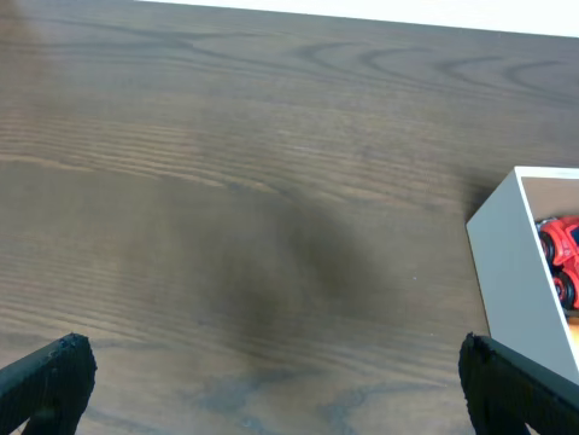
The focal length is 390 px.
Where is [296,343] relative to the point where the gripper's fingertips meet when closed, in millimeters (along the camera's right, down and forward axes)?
(11, 81, 262)

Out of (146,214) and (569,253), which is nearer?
(569,253)

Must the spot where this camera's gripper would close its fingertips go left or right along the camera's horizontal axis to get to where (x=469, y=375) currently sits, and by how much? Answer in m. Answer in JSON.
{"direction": "right", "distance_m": 0.047}

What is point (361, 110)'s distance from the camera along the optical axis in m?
0.510

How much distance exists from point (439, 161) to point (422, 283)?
6.33 inches

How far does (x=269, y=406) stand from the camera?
329 millimetres

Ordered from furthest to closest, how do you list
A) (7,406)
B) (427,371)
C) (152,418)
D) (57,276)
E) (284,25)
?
(284,25), (57,276), (427,371), (152,418), (7,406)

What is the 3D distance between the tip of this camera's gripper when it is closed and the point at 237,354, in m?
0.273

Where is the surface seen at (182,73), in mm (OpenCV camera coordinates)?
(-149, -200, 537)

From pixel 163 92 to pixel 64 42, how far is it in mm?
198

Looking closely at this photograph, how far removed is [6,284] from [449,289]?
436 mm

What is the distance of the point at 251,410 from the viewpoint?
32.7 centimetres

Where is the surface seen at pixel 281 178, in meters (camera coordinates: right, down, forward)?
(-0.010, -0.045, 0.451)

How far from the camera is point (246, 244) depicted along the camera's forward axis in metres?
0.406

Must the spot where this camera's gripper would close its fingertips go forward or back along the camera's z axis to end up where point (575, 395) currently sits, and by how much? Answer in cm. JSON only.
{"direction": "back", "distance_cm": 3.1}

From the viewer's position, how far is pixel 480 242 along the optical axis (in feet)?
1.298

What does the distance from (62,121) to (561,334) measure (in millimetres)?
559

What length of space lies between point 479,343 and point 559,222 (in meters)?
0.369

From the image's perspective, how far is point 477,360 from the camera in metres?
0.088

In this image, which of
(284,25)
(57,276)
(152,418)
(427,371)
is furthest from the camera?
(284,25)

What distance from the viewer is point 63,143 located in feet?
1.531

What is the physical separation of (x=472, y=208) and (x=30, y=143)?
526 mm

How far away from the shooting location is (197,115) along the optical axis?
1.632 feet

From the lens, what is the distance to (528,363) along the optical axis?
7.5 cm

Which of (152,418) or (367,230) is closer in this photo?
(152,418)

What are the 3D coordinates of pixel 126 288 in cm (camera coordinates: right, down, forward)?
(-16.0, 6.9, 37.6)

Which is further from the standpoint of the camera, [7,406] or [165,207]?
[165,207]
